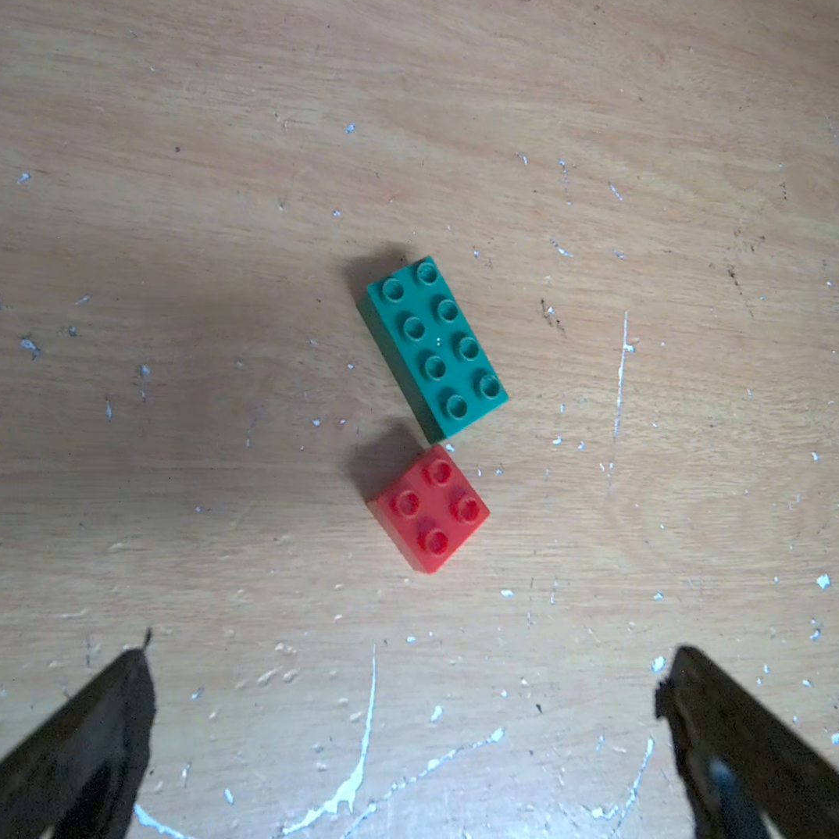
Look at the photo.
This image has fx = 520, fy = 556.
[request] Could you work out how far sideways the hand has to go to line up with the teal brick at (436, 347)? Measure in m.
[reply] right: 0.017m
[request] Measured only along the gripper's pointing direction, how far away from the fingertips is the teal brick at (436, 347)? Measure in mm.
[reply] roughly 128mm
